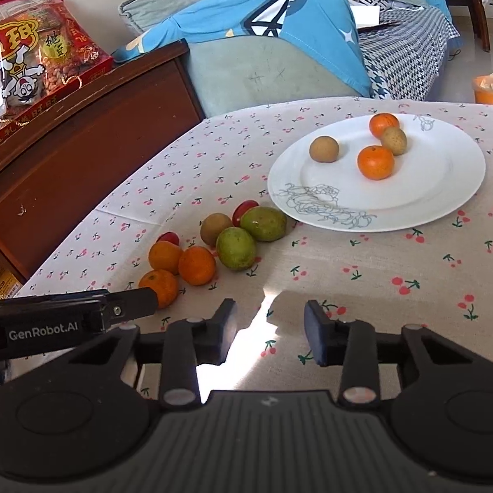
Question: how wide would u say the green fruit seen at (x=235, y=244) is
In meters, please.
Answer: 0.029

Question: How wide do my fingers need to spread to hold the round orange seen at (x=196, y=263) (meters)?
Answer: 0.029

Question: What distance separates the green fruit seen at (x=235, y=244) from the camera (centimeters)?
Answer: 21.8

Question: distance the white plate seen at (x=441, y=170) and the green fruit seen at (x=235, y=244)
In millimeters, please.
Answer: 184

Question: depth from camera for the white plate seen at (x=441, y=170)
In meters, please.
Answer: 0.231

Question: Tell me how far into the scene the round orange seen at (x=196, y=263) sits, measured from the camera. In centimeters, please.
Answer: 22.2

